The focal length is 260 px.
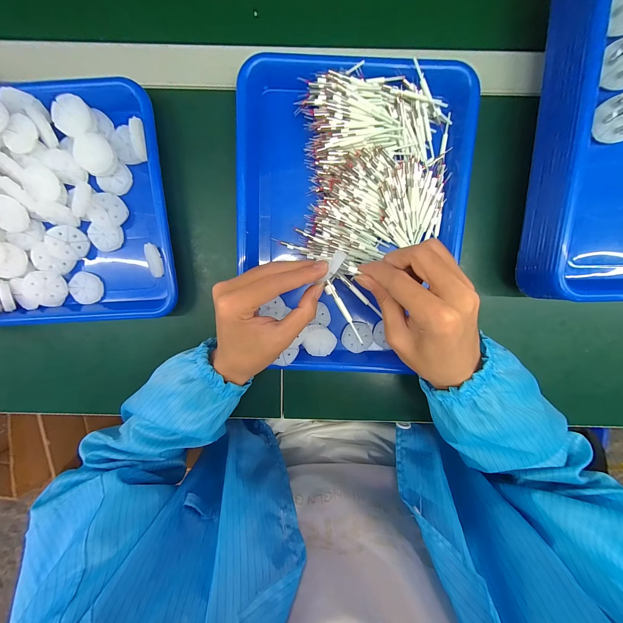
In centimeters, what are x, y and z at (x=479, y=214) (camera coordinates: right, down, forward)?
(21.3, -12.2, 33.4)

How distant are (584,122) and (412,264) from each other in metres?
0.21

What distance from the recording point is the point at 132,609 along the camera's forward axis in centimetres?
18.9

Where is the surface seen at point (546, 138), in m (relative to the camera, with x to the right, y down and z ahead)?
(0.234, -0.173, 0.263)

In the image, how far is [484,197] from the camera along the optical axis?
326mm

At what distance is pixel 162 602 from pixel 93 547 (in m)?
0.07

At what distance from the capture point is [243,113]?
0.901 feet

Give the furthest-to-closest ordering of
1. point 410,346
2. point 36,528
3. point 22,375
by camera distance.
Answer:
point 22,375
point 36,528
point 410,346

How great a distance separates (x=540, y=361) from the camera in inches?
13.58

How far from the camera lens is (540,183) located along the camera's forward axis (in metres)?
0.27

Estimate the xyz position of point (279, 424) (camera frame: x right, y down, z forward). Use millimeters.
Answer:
(-51, 181, 421)

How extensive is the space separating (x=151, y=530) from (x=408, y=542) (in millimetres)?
236

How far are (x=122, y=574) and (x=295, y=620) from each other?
13.4cm

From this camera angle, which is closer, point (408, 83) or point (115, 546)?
point (115, 546)

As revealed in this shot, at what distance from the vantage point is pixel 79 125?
0.28m

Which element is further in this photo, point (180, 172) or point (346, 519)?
point (180, 172)

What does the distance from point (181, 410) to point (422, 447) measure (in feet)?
0.94

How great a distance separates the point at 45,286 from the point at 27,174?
120mm

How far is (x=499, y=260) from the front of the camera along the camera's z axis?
1.067ft

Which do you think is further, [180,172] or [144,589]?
[180,172]

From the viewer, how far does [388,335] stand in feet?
0.73

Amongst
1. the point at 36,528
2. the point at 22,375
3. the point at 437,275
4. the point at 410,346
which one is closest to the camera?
the point at 437,275

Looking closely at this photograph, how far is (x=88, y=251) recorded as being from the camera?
0.32 m
